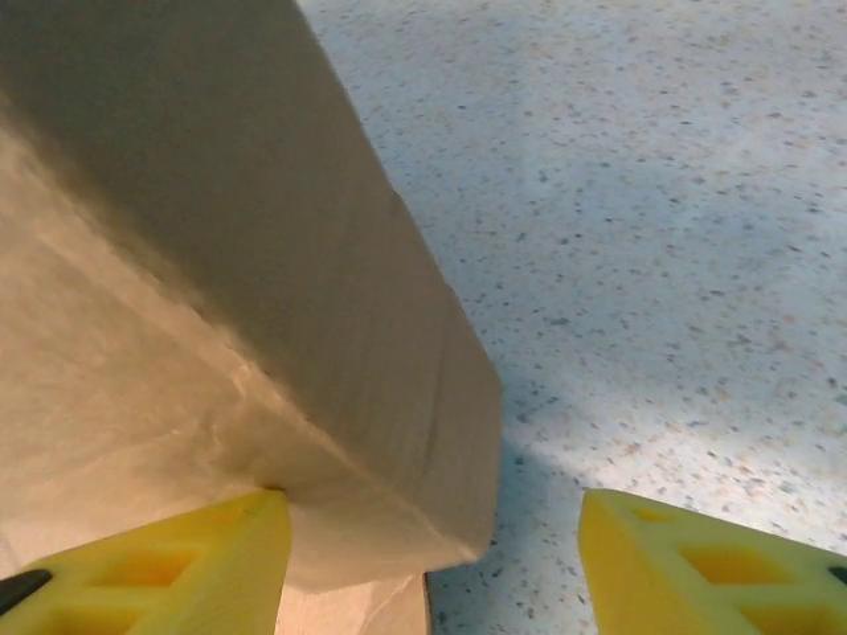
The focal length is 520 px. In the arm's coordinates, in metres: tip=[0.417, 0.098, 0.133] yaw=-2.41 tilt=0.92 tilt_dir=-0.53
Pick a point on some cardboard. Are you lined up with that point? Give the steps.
Cardboard: at (230, 316)
Where the gripper would land if it went straight down: (550, 528)
Gap right in the picture: about -0.008 m
Gap up in the picture: about 0.021 m
Picture right, in the arm's axes = (cos(yaw), sin(yaw)) = (cos(-2.41), sin(-2.41)) = (-0.744, -0.668)
Picture up, in the arm's axes = (-sin(yaw), cos(yaw)) = (0.668, -0.744)
Move = gap right * picture right + gap up * picture up = -0.008 * (-0.744, -0.668) + 0.021 * (0.668, -0.744) = (0.020, -0.010) m
Goal = tip + move = (0.417, 0.098) + (0.020, -0.010) = (0.437, 0.088) m
Distance to move = sqrt(0.020^2 + (-0.010)^2) = 0.022 m
Lined up (within 0.02 m)? 0.022 >= 0.02, so no
